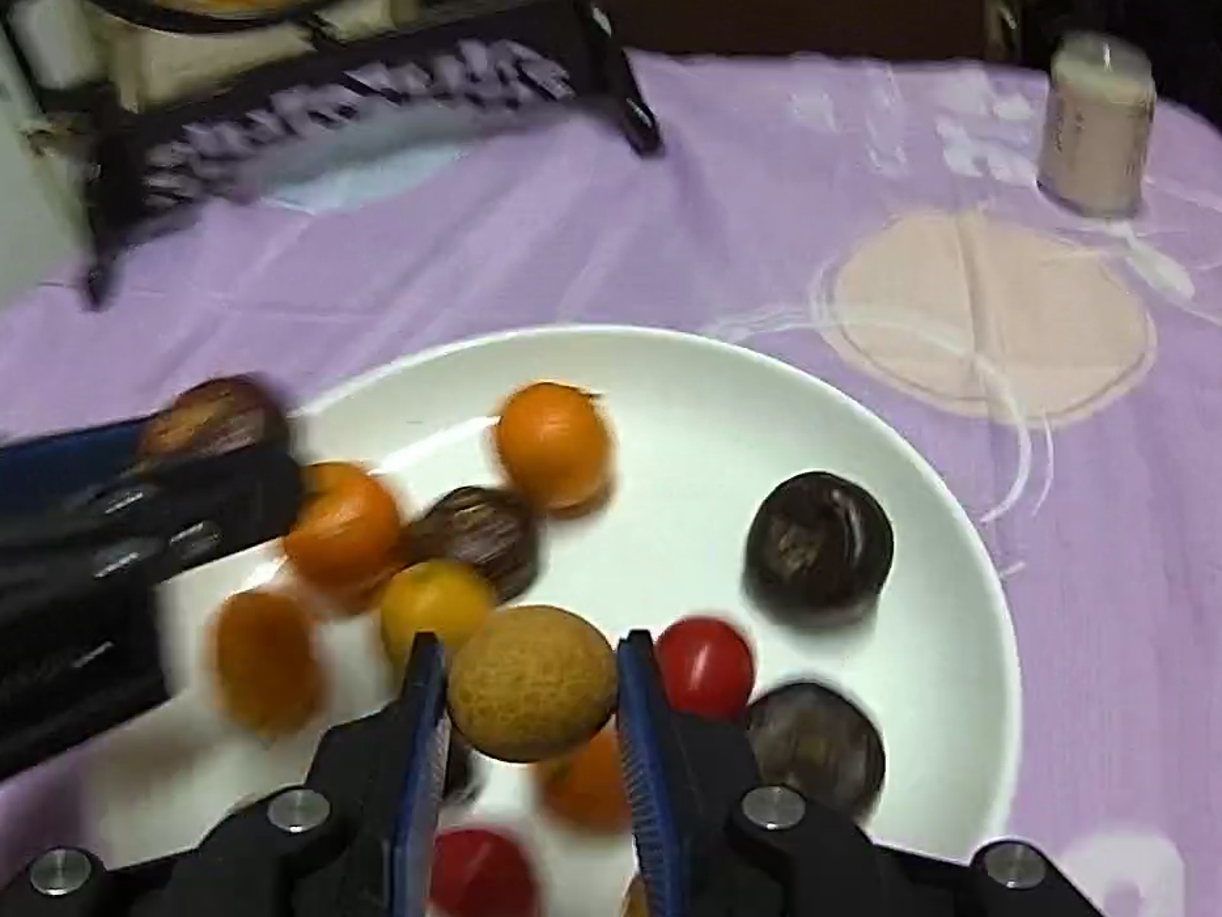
**Question:** In the image, is the orange located at (551,434) down or up with respect to the tan round fruit located at (530,688)?
**Answer:** up

**Question:** Which direction on screen, down or up, brings the yellow fruit located at (450,601) to the orange located at (551,434)?
**Answer:** up

**Question:** With the gripper camera view in mind, would the orange located at (551,434) be wider than 0.02 metres? (yes/no)
**Answer:** yes

**Question:** Can you tell whether the yellow fruit located at (450,601) is farther from the camera or closer to it than the tan round fruit located at (530,688)?
**Answer:** farther

**Question:** If a person carried the tan round fruit located at (530,688) to the orange located at (551,434), would they be moving it farther from the camera or closer to the camera?
**Answer:** farther

